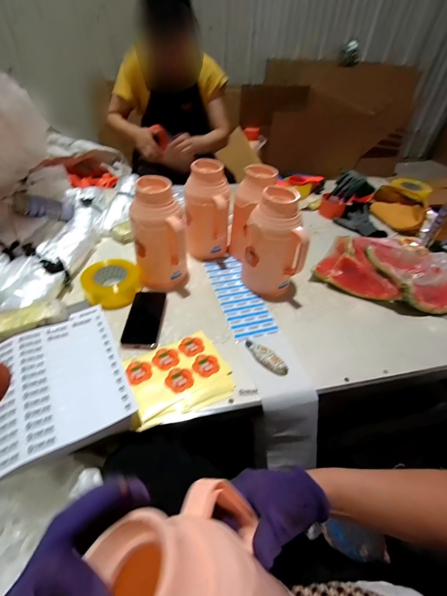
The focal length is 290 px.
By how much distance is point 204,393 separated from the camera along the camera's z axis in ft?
1.75

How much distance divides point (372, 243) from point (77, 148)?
1762mm

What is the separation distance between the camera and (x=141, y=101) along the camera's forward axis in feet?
4.04

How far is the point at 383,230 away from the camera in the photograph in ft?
3.22

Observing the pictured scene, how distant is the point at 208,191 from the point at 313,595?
75.3cm

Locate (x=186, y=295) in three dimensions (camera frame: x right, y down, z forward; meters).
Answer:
(-0.094, -0.005, 0.728)

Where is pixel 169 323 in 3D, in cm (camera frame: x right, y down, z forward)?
(-12.6, 5.8, 66.1)

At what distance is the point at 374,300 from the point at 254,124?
4.977ft

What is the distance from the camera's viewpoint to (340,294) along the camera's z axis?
0.75 meters

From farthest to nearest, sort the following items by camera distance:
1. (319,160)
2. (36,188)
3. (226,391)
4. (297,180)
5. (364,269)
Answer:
1. (319,160)
2. (297,180)
3. (36,188)
4. (364,269)
5. (226,391)

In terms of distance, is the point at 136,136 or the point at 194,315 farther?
the point at 136,136

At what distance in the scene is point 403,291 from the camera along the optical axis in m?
0.70

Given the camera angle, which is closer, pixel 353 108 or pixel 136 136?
pixel 136 136

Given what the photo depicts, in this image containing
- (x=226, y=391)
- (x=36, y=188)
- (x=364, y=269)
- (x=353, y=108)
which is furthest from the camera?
(x=353, y=108)

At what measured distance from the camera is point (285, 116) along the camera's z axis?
1.80m

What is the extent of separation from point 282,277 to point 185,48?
3.330ft

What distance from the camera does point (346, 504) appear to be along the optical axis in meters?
0.34

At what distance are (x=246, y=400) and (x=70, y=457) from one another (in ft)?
1.02

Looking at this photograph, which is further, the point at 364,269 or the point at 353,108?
the point at 353,108

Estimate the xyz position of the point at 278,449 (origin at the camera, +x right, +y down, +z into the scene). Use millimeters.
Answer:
(116, 317, 600)

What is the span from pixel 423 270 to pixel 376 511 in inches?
23.37

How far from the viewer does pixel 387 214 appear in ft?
3.49

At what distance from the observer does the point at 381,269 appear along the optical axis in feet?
2.40
